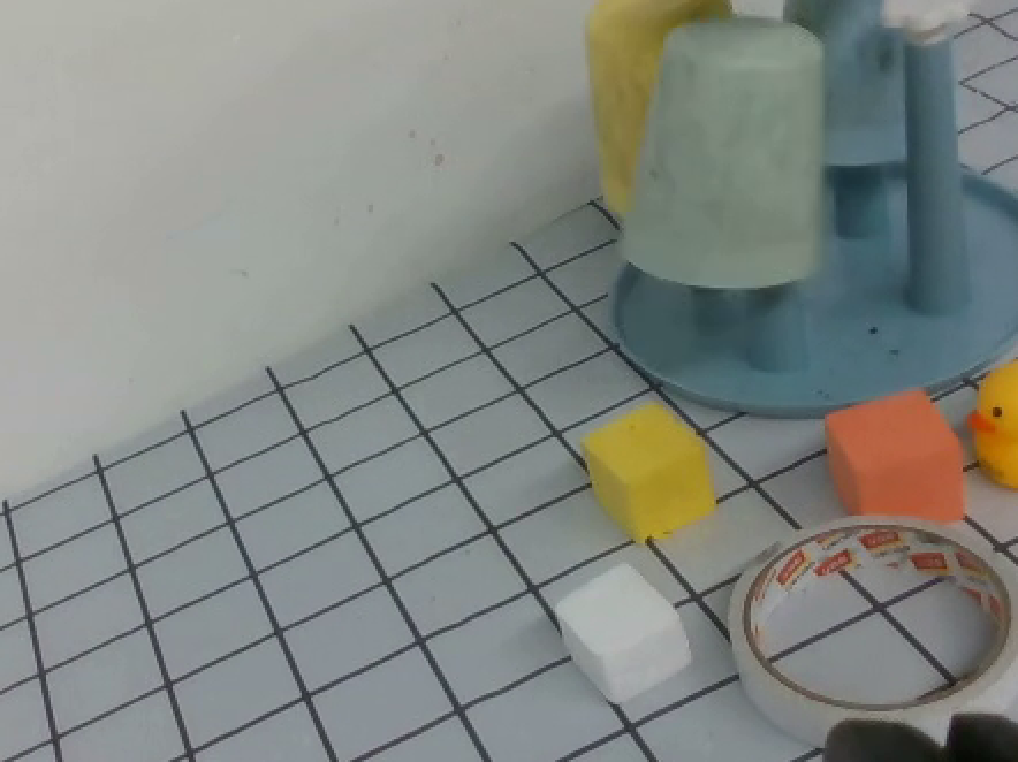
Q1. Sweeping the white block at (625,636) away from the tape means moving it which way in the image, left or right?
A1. left

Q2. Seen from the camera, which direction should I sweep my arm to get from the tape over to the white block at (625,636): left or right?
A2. left

